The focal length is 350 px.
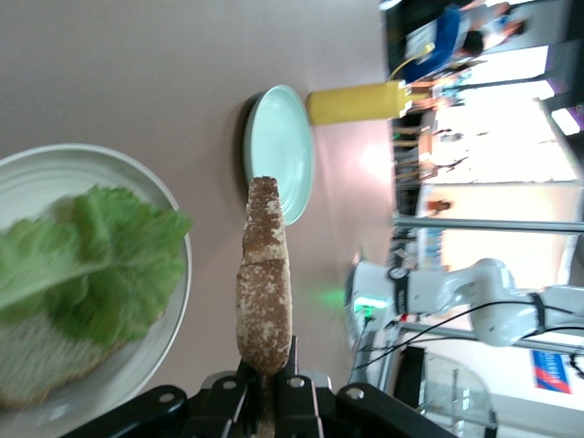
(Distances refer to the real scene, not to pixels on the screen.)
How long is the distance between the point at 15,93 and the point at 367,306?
0.873 metres

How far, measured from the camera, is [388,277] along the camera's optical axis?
95.2 centimetres

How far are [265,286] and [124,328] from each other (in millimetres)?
210

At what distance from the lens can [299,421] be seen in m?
0.091

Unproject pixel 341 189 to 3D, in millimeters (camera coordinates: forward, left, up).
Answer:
(890, -117, 84)

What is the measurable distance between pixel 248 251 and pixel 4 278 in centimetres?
17.3

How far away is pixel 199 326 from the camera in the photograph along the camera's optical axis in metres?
0.394

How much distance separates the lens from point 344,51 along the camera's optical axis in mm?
880

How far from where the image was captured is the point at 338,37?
2.751 ft

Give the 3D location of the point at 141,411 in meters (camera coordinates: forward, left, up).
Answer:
(0.103, 0.045, -0.055)

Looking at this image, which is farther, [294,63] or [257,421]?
[294,63]

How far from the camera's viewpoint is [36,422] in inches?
8.95

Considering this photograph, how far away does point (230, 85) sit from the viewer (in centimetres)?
43.9

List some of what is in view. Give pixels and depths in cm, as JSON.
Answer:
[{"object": "lettuce", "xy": [91, 264], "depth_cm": 24.5}]

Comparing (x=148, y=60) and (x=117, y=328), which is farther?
(x=148, y=60)

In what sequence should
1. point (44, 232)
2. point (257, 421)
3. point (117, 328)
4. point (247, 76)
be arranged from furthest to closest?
point (247, 76) → point (117, 328) → point (44, 232) → point (257, 421)

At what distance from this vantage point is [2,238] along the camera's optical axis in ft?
0.683

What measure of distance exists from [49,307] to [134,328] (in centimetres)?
7.4
